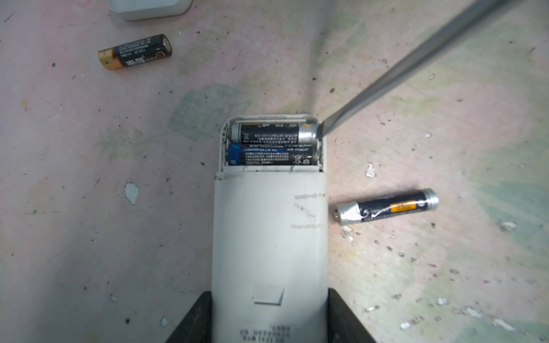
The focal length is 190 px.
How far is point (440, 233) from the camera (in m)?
0.092
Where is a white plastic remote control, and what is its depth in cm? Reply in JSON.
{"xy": [269, 237], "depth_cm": 8.6}
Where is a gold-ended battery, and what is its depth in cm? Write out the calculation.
Position in the image: (135, 51)
Edge pixels: (100, 63), (170, 43)
Apparent size = √((170 − 100)² + (63 − 43)²) = 73 px
True size ≈ 4.5 cm
Distance from the camera = focal length × true size ÷ apparent size = 190 × 4.5 ÷ 73 = 11.7 cm
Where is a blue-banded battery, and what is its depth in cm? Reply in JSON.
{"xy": [267, 156], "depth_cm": 9.5}
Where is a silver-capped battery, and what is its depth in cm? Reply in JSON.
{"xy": [386, 206], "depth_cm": 8.8}
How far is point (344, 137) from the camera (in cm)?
10.1
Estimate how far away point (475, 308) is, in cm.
8.8
